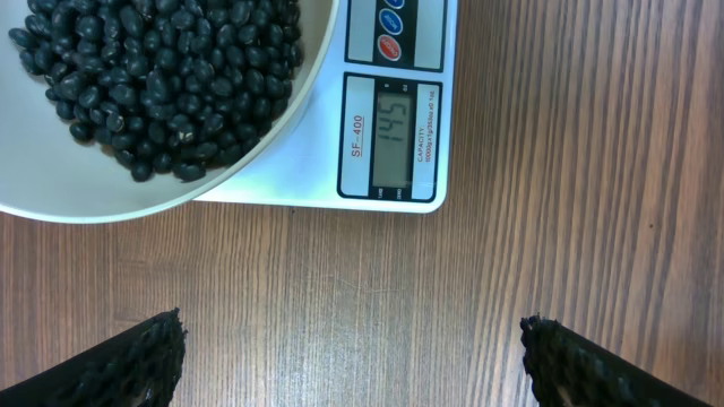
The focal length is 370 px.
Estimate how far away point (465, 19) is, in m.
0.22
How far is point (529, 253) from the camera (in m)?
0.22
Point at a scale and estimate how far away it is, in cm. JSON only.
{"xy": [360, 159], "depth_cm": 19.9}
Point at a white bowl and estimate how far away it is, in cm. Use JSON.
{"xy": [66, 184], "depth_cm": 14.6}
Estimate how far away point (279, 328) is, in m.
0.22
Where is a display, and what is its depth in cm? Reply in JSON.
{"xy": [390, 165], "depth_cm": 20.2}
